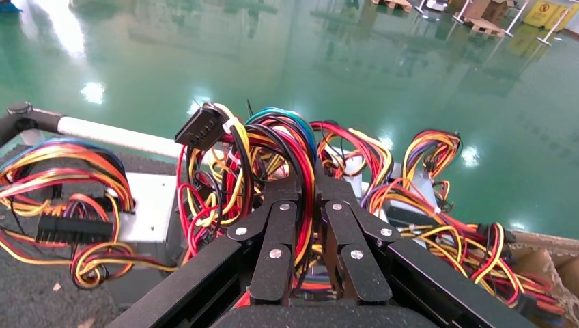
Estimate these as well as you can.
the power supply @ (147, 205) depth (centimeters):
30.2
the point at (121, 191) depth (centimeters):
28.1
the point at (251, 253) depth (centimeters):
10.7
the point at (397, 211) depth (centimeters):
35.0
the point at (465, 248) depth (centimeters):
28.5
